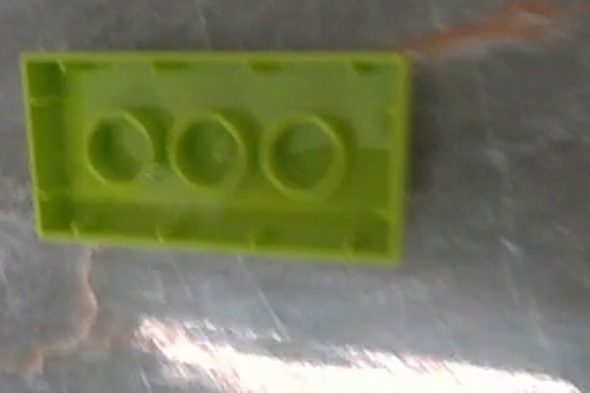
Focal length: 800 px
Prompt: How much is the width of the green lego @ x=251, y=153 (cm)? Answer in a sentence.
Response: The green lego @ x=251, y=153 has a width of 3.1 cm.

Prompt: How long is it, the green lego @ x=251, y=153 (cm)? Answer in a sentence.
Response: The longest measurement of the green lego @ x=251, y=153 is around 6.4 cm.

